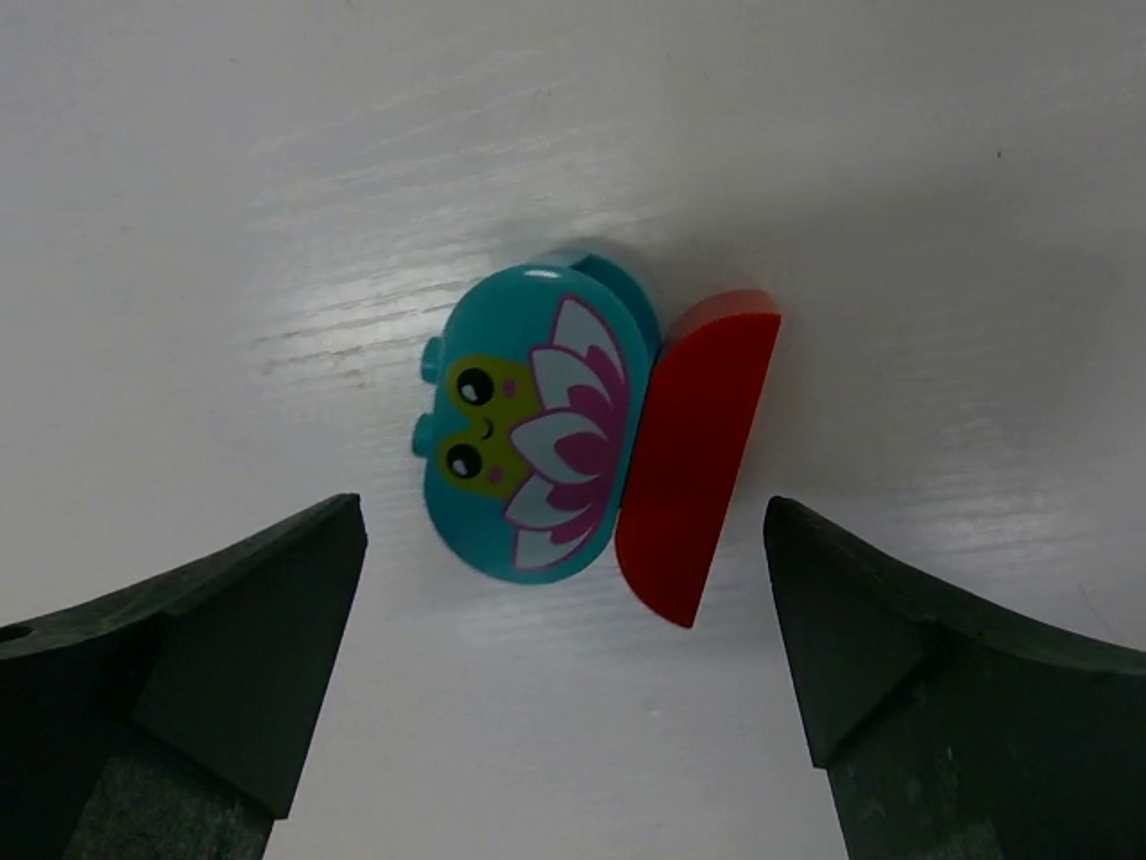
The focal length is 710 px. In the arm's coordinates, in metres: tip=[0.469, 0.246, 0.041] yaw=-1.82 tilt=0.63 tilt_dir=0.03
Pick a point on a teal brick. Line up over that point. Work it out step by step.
Teal brick: at (518, 423)
Where the gripper would land: (560, 515)
Error right in the picture ≈ -0.004 m
Error up in the picture ≈ 0.024 m
Picture right, in the arm's axes = (cos(yaw), sin(yaw)) = (cos(-1.82), sin(-1.82)) = (-0.247, -0.969)
Picture up, in the arm's axes = (-sin(yaw), cos(yaw)) = (0.969, -0.247)
Move = error right * picture right + error up * picture up = -0.004 * (-0.247, -0.969) + 0.024 * (0.969, -0.247) = (0.024, -0.002) m
New position = tip + move = (0.469, 0.246) + (0.024, -0.002) = (0.493, 0.244) m
Length of the move = sqrt(0.024^2 + (-0.002)^2) = 0.024 m
Already lined up (within 0.02 m)? 0.024 >= 0.02, so no
